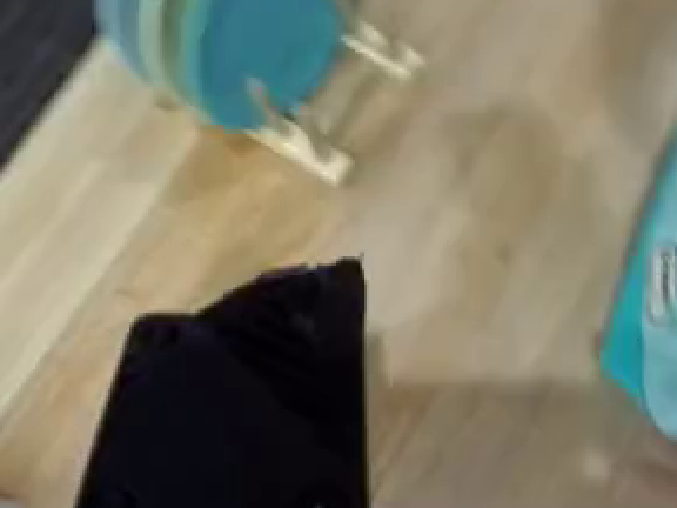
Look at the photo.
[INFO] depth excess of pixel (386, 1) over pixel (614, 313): 8 cm.
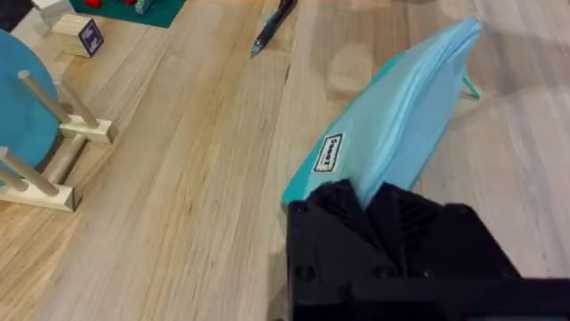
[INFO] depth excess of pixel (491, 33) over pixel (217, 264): 15 cm.
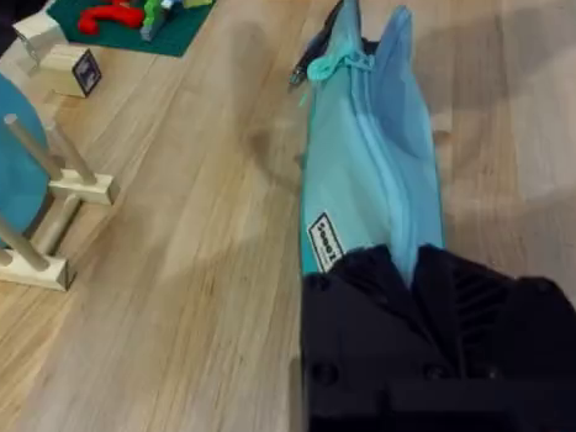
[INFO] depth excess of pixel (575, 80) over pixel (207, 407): 13 cm.
